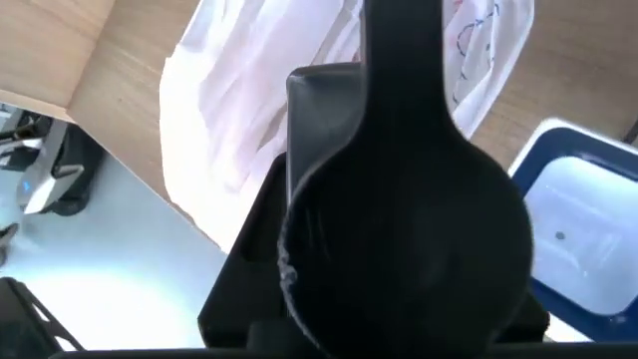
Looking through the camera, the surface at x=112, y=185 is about 152 cm away.
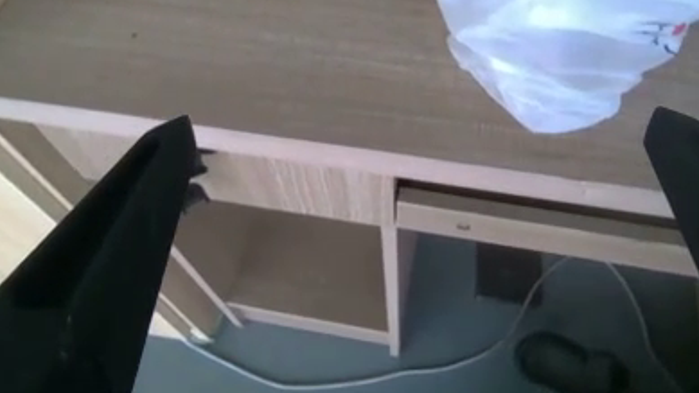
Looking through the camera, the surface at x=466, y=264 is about 108 cm away.
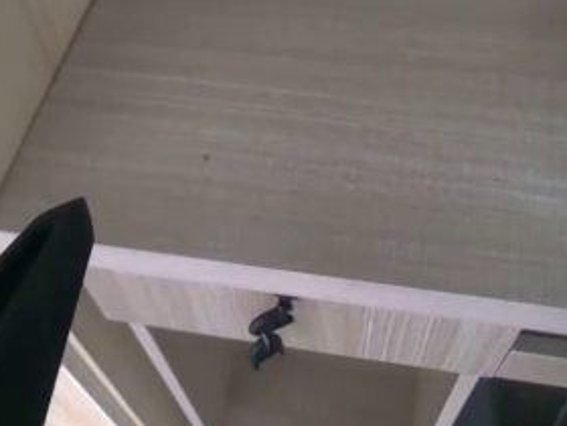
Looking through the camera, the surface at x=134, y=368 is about 65 cm away.
